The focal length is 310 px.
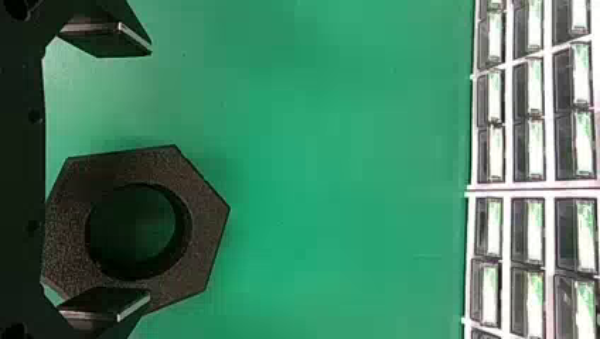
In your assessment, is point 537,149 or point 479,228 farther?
point 479,228

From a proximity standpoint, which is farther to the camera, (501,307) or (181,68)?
(501,307)

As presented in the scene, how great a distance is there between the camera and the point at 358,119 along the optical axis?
1.069 ft

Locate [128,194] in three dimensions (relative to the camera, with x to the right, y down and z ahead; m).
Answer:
(-0.130, 0.016, 0.228)

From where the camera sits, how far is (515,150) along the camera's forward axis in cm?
36.7

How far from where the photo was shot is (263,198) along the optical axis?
0.875 feet

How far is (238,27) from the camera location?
0.269 m

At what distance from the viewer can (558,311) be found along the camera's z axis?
1.001 ft

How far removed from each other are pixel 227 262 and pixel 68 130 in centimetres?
14.6

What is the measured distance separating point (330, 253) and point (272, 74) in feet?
0.584

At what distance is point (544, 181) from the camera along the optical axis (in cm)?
33.7

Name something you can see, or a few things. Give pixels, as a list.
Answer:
- black hexagonal nut [205, 218]

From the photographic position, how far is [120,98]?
0.723 feet

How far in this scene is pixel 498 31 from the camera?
0.403 metres

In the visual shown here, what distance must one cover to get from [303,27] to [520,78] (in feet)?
0.927

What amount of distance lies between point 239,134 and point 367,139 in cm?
14.1

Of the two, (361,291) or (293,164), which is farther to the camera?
(361,291)

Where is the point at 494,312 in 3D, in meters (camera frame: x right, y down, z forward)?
(0.224, 0.164, 0.351)
